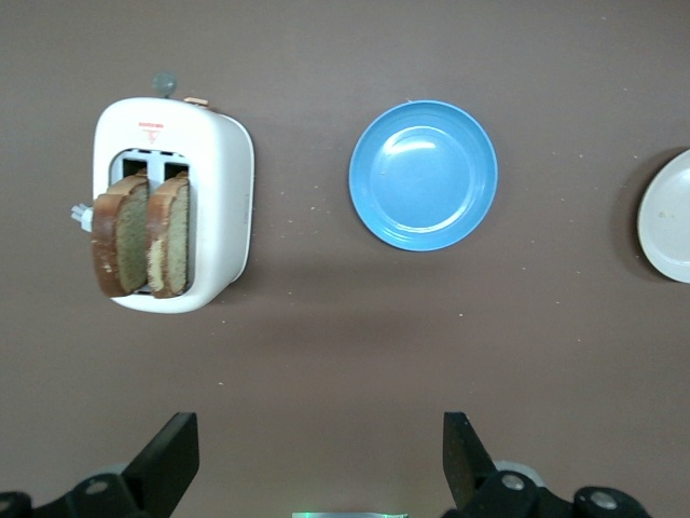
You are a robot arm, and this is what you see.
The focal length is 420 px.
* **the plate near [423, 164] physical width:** 19.7 cm.
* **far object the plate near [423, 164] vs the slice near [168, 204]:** The plate.
